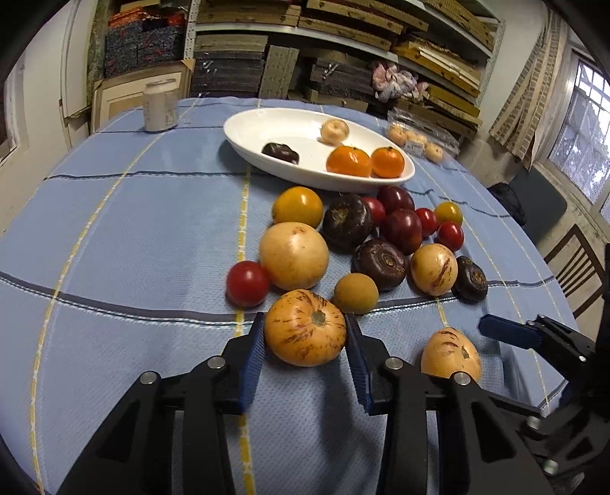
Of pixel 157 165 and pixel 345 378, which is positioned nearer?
pixel 345 378

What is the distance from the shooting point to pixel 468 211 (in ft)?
1.046

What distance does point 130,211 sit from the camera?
17.0cm

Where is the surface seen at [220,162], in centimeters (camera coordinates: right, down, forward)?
(-10.1, -11.5, 24.8)

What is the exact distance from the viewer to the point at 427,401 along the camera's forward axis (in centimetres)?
6.3

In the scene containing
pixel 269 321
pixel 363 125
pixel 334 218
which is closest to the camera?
pixel 269 321

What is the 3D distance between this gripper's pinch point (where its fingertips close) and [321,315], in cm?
2.6

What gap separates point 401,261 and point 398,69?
1.488 metres

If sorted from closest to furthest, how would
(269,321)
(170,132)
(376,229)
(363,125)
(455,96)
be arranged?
(269,321)
(376,229)
(170,132)
(363,125)
(455,96)

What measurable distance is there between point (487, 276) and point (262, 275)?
254 mm

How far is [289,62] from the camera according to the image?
945 mm

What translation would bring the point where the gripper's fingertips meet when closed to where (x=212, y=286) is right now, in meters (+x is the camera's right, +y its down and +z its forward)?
(-0.061, -0.017, 0.015)

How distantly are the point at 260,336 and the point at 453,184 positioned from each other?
0.454 m

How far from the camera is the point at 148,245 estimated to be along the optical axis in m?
0.153

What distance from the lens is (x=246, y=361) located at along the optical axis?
0.267ft

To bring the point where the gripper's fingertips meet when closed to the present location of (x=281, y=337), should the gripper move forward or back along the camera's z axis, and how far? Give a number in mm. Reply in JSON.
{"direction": "back", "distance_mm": 32}

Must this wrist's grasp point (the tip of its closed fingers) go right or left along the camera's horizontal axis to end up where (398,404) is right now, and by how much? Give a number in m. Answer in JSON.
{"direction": "right", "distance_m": 0.029}

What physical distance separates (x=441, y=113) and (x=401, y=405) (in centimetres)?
167.1

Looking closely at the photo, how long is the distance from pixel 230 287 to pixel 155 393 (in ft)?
0.257

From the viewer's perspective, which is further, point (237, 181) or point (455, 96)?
point (455, 96)

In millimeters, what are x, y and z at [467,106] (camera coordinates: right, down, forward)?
(1115, -1063, 1077)

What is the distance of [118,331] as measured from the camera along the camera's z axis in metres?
0.106

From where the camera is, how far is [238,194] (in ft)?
0.698

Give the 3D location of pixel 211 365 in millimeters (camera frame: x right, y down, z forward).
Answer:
(-35, 39, 75)

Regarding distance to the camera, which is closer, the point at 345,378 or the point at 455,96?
the point at 345,378

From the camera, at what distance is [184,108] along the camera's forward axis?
390mm

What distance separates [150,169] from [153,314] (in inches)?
7.59
